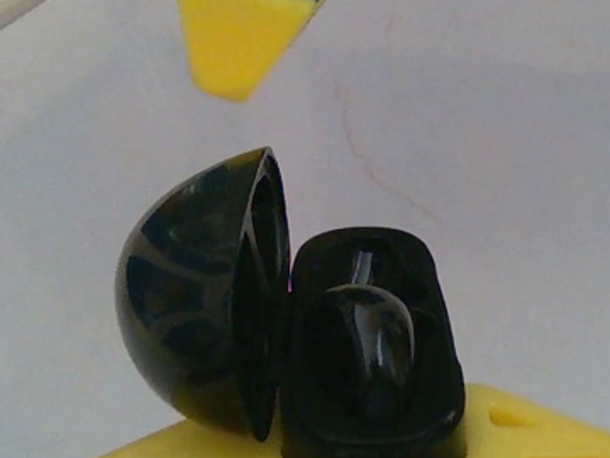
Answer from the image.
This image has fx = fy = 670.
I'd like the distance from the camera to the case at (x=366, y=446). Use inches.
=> It's 2.5 in away.
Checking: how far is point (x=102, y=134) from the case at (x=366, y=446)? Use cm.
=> I'd say 47.8 cm.
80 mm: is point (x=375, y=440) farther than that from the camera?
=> No
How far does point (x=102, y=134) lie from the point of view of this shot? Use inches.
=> Point (x=102, y=134) sits about 20.0 in away.
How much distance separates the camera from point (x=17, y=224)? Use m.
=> 0.445 m or so.
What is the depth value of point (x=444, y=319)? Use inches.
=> I'd estimate 3.3 in.
